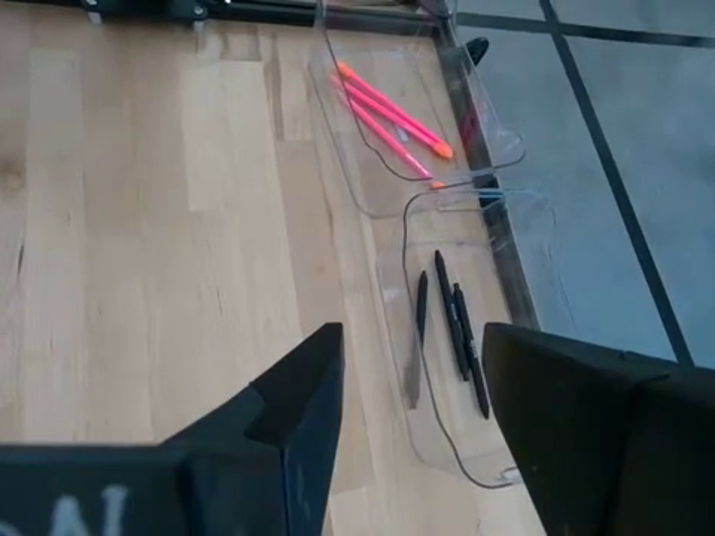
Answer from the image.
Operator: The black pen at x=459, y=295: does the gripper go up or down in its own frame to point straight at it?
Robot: down
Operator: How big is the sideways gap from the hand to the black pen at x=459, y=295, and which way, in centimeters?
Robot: right: 9.5 centimeters
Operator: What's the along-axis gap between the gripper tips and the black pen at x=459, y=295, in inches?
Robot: about 15.7 inches
